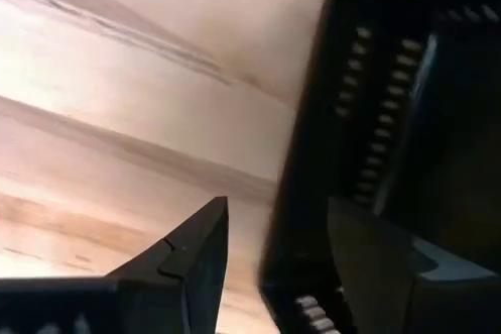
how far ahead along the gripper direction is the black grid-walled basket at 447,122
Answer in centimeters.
~5.1cm
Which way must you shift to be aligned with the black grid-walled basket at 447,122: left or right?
right
